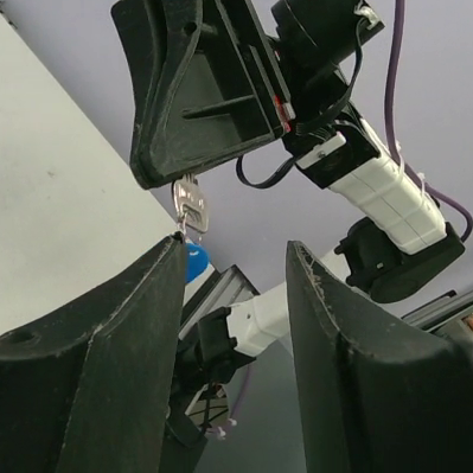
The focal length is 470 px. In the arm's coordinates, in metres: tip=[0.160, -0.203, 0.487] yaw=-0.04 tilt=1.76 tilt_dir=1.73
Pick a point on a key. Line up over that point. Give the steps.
Key: at (190, 202)
Spot straight below the gripper: left of the picture
Offset right in the picture ≈ -0.004 m
Offset up in the picture ≈ 0.045 m
Picture right, in the arm's axes = (cos(yaw), sin(yaw)) = (cos(-0.04), sin(-0.04)) = (0.999, -0.040)
Picture up, in the arm's axes = (-sin(yaw), cos(yaw)) = (0.040, 0.999)
Move = offset right × picture right + offset up × picture up = -0.004 × (0.999, -0.040) + 0.045 × (0.040, 0.999) = (-0.002, 0.045) m
New position = tip + move = (0.160, -0.203) + (-0.002, 0.045) = (0.158, -0.158) m
Distance to move = √((-0.002)² + 0.045²) = 0.045 m
Lined up already (within 0.02 m)? 0.045 ≥ 0.02, so no
